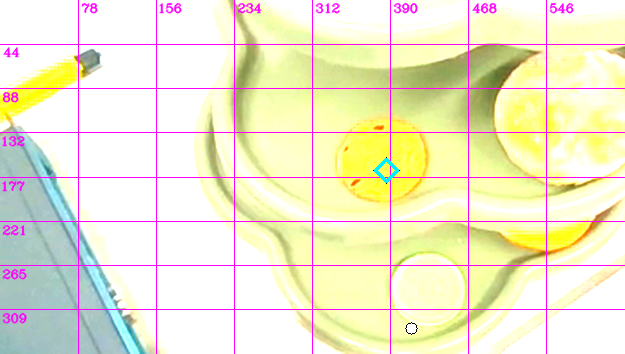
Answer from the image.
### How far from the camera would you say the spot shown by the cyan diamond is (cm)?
37.2

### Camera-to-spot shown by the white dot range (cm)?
47.7

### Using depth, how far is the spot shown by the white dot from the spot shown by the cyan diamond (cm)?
14.5

